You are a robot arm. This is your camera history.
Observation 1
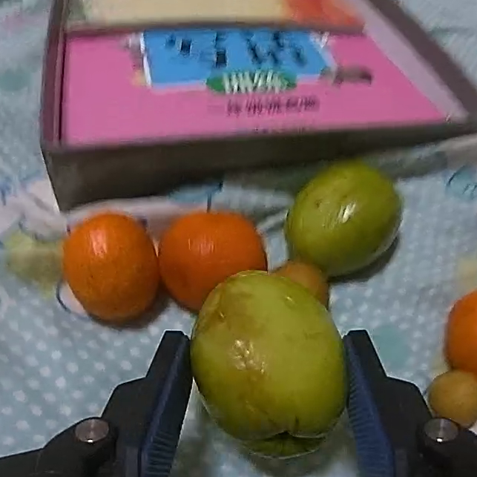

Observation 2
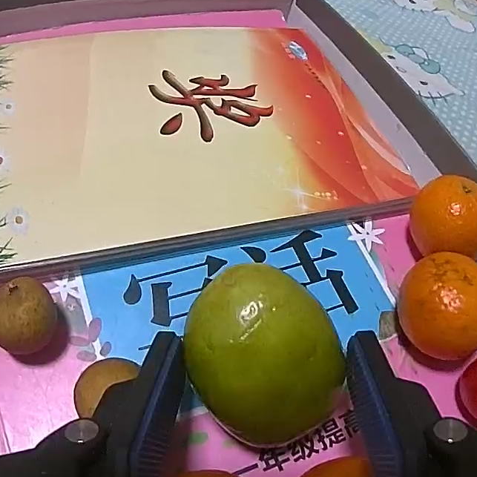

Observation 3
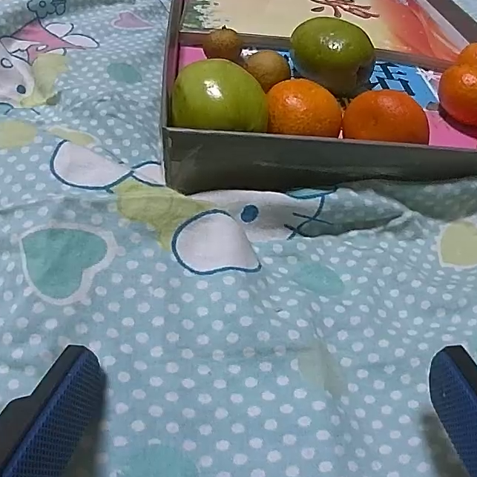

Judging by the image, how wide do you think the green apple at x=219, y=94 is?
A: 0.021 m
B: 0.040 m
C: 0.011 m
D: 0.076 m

B

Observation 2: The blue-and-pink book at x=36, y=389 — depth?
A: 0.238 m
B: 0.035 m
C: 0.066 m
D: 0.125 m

D

